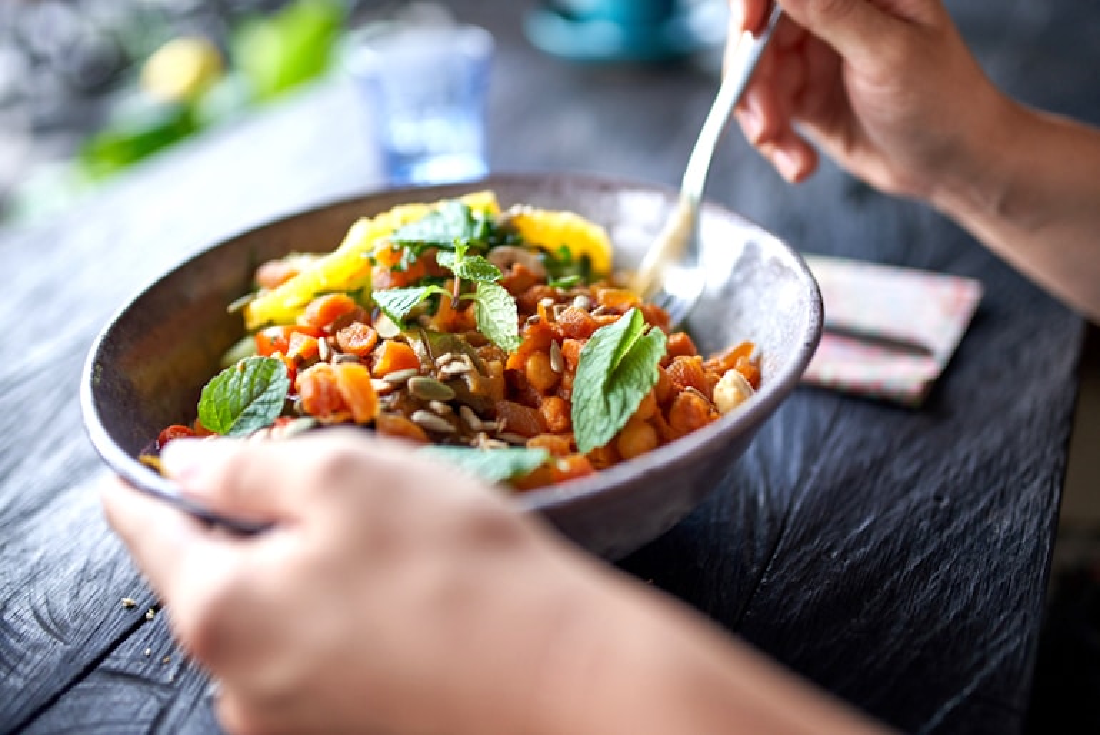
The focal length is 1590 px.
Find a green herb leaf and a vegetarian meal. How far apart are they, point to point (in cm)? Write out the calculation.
Green herb leaf: at (615, 378), depth: about 44.9 cm
Vegetarian meal: at (470, 346), depth: about 47.8 cm
Difference across the image: about 4.3 cm
Depth difference = 47.8 - 44.9 = 2.9 cm
Distance = sqrt(difference across the image^2 + depth difference^2) = sqrt(4.3^2 + 2.9^2) = 5.2 cm
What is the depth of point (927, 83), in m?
0.573
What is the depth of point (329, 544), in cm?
36.1
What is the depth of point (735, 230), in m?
0.531
